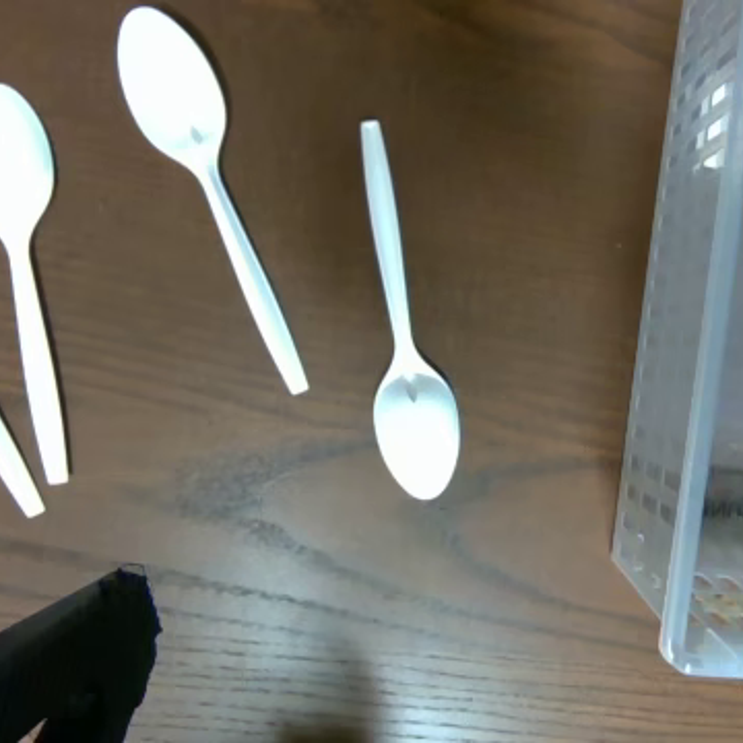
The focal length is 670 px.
Q: distance gripper fingertips→the white spoon at <413, 399> in centimetres?
A: 20.7 centimeters.
